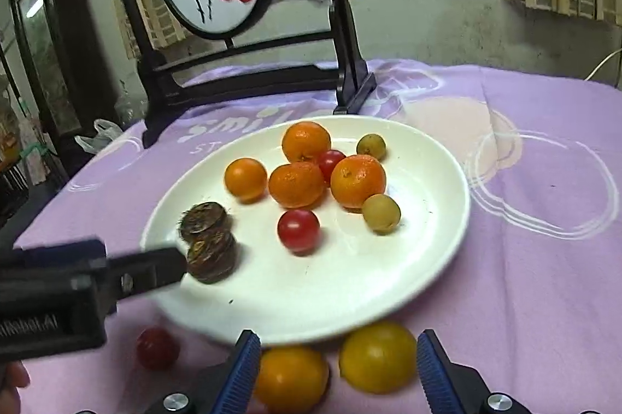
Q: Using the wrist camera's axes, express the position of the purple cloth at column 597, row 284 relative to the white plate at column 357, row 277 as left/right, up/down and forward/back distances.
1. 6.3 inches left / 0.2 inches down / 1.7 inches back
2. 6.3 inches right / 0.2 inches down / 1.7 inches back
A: 2
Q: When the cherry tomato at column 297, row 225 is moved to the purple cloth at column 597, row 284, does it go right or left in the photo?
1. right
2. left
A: 1
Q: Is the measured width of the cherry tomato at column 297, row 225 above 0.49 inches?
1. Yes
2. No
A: 1
